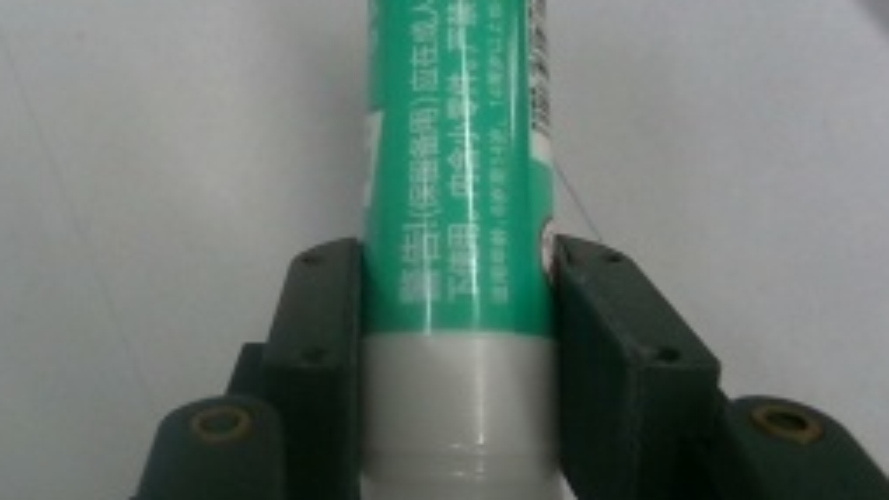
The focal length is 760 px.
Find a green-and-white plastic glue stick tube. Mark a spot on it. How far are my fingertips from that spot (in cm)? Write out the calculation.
Where the fingertips would meet: at (447, 302), depth: about 11.2 cm
Green-and-white plastic glue stick tube: at (456, 337), depth: about 8.1 cm
Ahead = object depth - fingertip depth = 8.1 - 11.2 = -3.1 cm
Right of the fingertips: about -0.1 cm
Down from the fingertips: about 0.2 cm
Total distance = sqrt(ahead^2 + right^2 + down^2) = sqrt((-3.1)^2 + (-0.1)^2 + 0.2^2) = 3.1 cm
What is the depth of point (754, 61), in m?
0.157
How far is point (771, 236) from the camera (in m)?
0.147
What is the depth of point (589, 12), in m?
0.161
